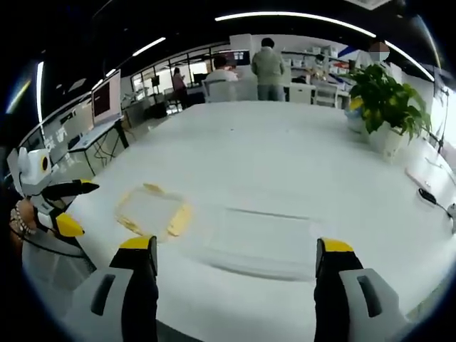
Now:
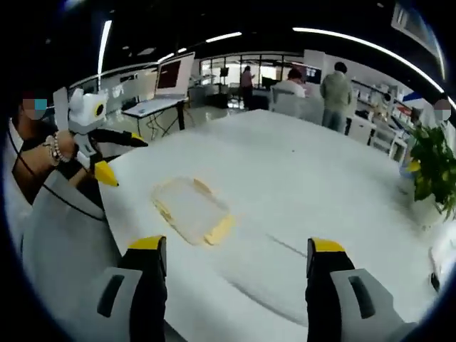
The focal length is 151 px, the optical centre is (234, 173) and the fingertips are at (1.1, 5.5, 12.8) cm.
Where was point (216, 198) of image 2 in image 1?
[168, 193]
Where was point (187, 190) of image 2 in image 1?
[142, 197]
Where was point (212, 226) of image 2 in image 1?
[171, 218]
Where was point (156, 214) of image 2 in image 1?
[121, 228]
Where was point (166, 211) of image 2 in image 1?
[129, 221]
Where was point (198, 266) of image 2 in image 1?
[171, 259]
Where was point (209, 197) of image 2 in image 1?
[163, 195]
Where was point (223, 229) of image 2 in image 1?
[183, 218]
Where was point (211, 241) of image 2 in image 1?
[176, 233]
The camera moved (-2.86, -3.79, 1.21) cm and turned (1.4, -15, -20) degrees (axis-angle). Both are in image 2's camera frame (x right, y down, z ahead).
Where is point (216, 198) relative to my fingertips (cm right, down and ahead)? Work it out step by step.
Same point in image 1: (168, 193)
Lens distortion: small
Corrected for the turn = (168, 193) rotated by (-1.4, 15, 20) degrees = (207, 180)
Disparity in y = 180 - 198 = -18 px
Pixels from centre = 180 - 173 = 7 px
Depth = (focal length * move down - pixels from centre * move ahead) / disparity = (151 * (-3.79) - 7 * 1.21) / (-18) = (-572.29 - 8.47) / (-18) = -580.76 / (-18) = 32.3 cm
Right of the camera = (x - centre x) * depth / focal length = (216 - 234) * 32.3 / 151 = -3.9 cm
Down from the camera = (y - centre y) * depth / focal length = (198 - 173) * 32.3 / 151 = 5.3 cm
Offset = (right, down, depth) - fingertips = (-3.9, 5.3, 32.3) - (1.1, 5.5, 12.8) = (-5.0, -0.2, 19.5) cm
Between the fingers? no
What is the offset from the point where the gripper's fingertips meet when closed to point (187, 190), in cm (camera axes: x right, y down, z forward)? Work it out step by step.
Same point in image 1: (142, 197)
Lens distortion: too large to triangulate
Depth by eye ~ 34.4 cm
Right of the camera ~ -11.1 cm
Down from the camera ~ 4.0 cm
Offset = (right, down, depth) - fingertips = (-11.1, 4.0, 34.4) - (1.1, 5.5, 12.8) = (-12.2, -1.5, 21.6) cm
Between the fingers? no
